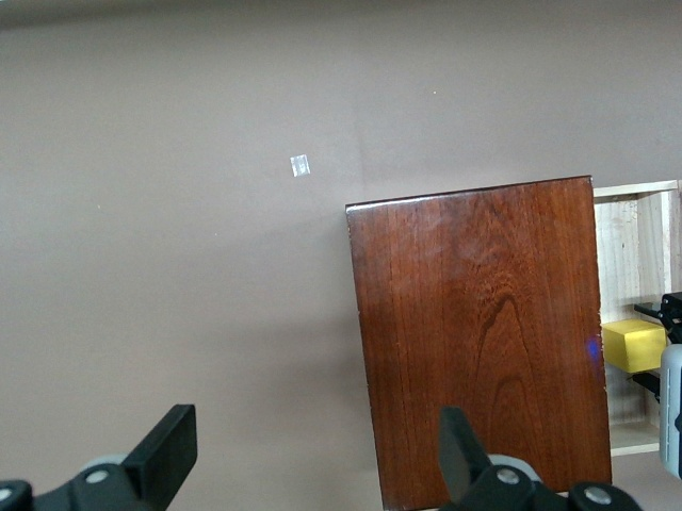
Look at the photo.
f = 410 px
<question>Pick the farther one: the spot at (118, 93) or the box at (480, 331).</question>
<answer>The spot at (118, 93)</answer>
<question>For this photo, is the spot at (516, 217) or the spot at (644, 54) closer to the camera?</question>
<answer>The spot at (516, 217)</answer>
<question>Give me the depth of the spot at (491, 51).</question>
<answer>61.0 cm</answer>
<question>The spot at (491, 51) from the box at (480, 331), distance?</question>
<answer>43.1 cm</answer>
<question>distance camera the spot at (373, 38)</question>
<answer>60.8 cm</answer>
